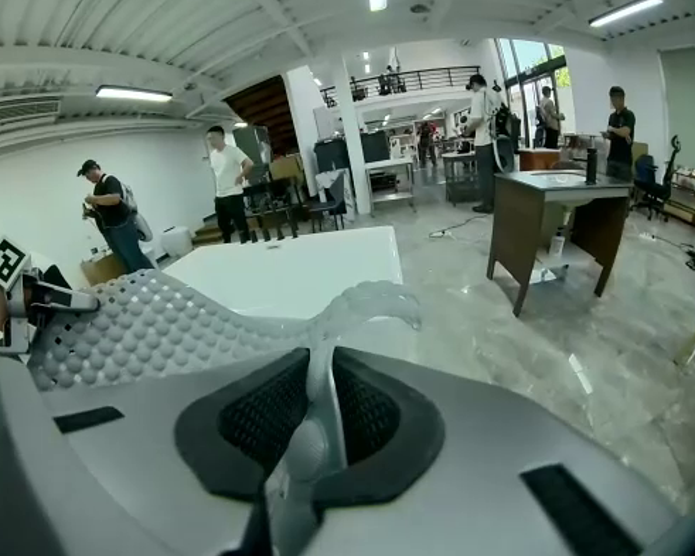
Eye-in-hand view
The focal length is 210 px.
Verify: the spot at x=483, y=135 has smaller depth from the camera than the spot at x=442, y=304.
Nope.
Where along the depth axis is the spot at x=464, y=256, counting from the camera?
1.83 metres.
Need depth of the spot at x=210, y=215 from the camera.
4.16 metres.
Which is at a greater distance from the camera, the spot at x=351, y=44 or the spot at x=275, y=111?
The spot at x=275, y=111.
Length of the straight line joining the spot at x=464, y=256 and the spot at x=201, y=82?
4.20 metres.
